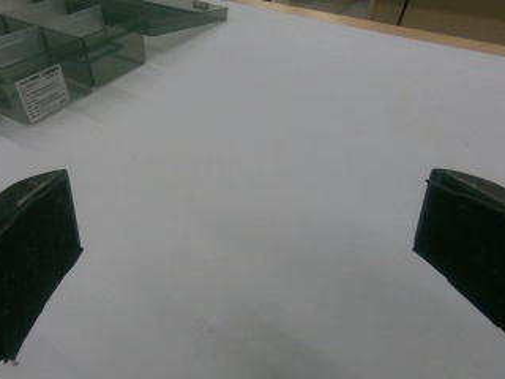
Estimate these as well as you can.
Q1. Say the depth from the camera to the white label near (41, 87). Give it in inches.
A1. roughly 8.9 inches

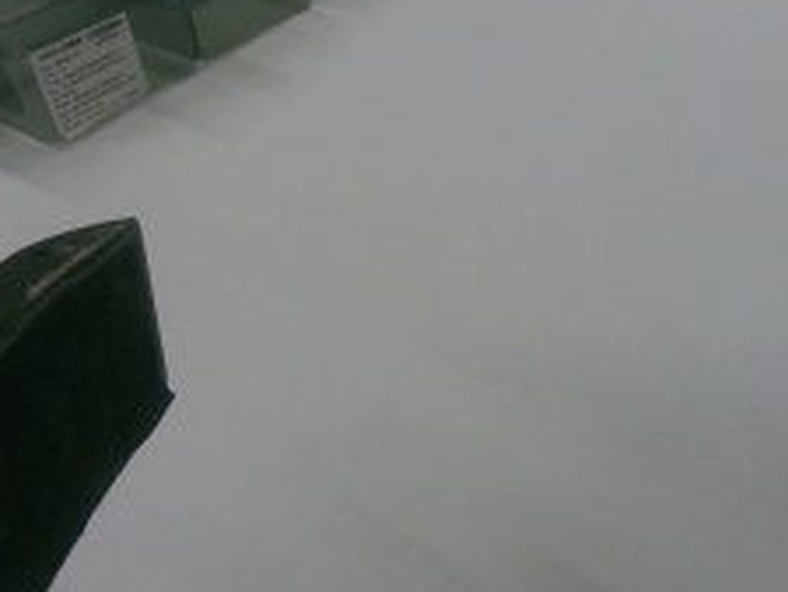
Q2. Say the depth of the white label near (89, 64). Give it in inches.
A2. roughly 9.2 inches

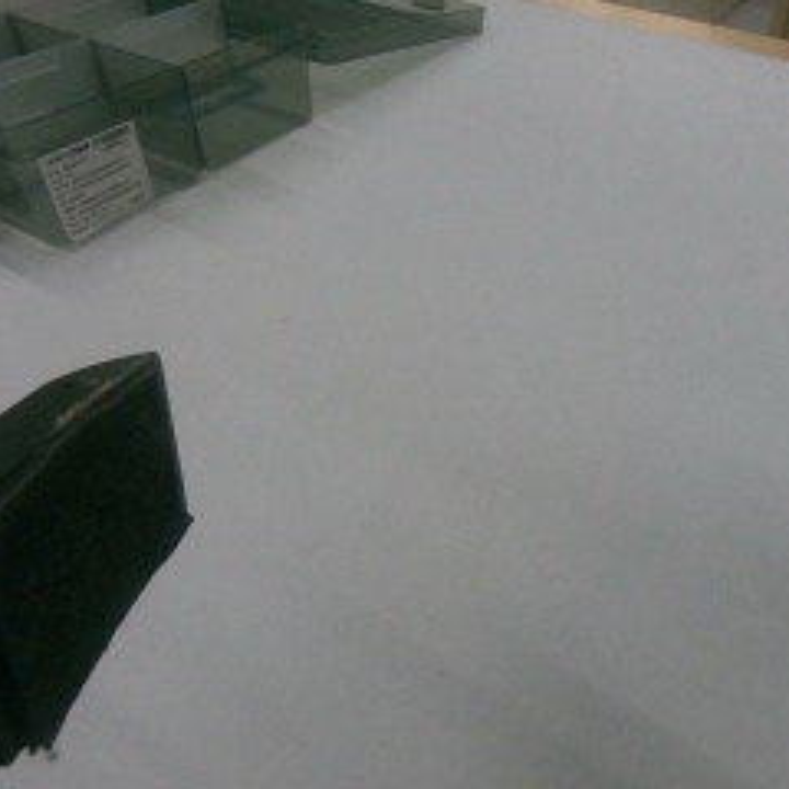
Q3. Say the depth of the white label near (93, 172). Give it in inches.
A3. roughly 9.0 inches

